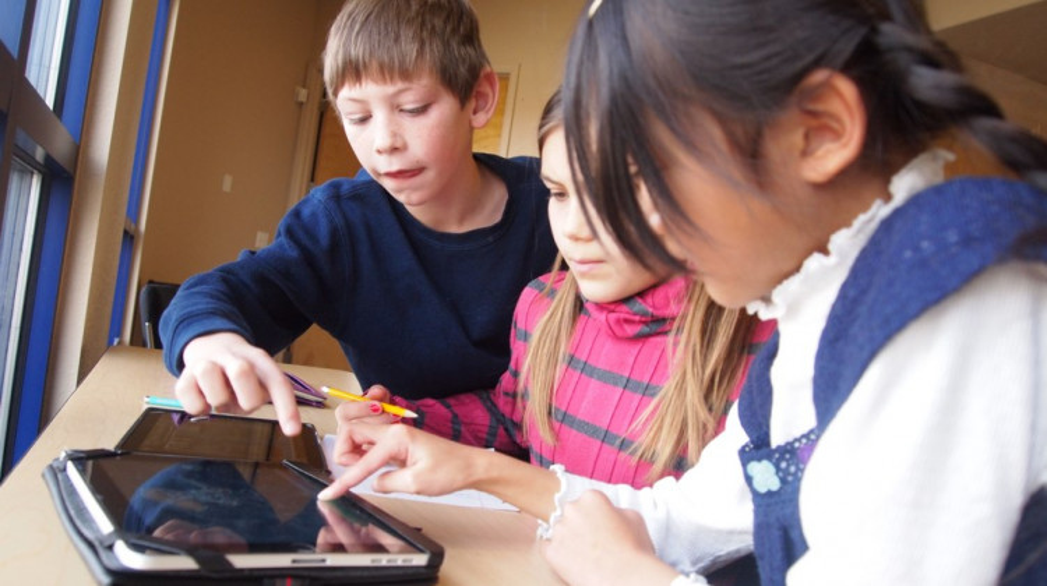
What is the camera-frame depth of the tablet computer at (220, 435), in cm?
77.9
